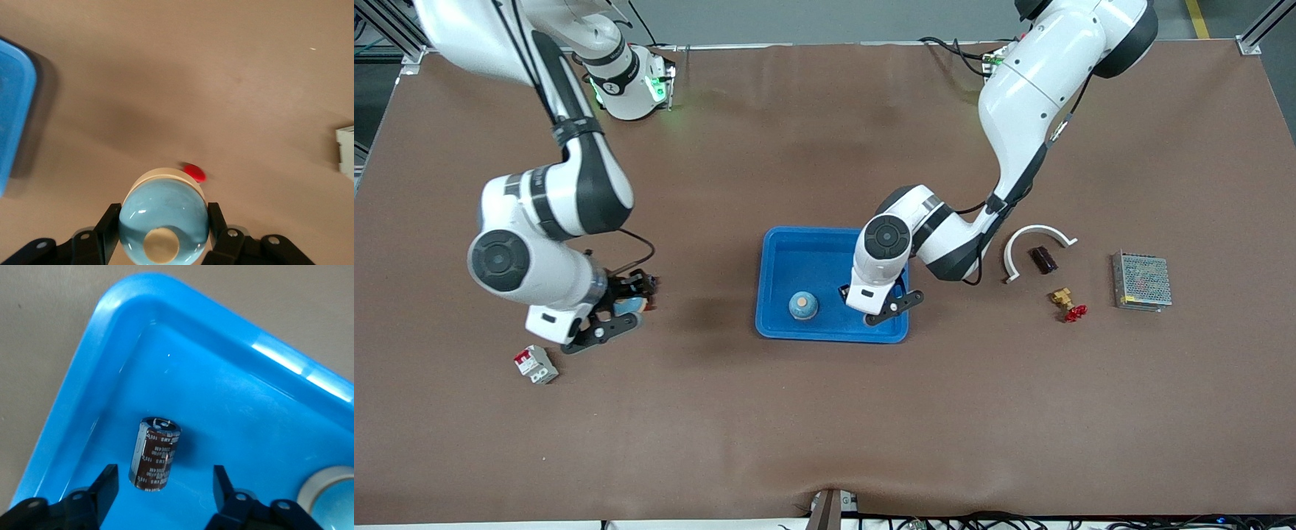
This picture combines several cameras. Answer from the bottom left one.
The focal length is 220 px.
Q: What is the two-direction offset between the gripper axis and the dark cylindrical capacitor at pixel [155, 454]?
A: 5 millimetres left and 28 millimetres up
Q: Along the viewing direction, how far away is the dark cylindrical capacitor at pixel [155, 454]?
A: 143 millimetres
